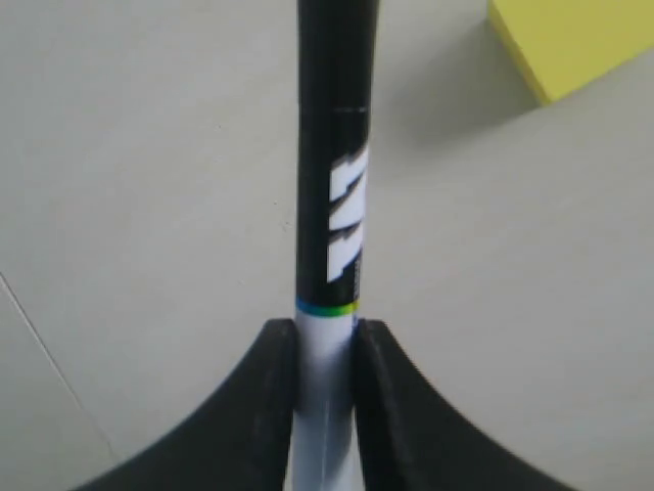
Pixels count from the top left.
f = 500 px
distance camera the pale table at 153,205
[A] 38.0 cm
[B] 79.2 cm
[A]

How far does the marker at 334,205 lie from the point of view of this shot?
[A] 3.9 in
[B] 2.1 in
[A]

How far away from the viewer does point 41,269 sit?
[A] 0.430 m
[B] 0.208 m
[A]

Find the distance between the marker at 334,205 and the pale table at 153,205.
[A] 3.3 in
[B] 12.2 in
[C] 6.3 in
[B]

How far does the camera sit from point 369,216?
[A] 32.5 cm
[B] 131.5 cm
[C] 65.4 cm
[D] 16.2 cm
[A]

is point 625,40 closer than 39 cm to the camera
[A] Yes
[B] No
[A]

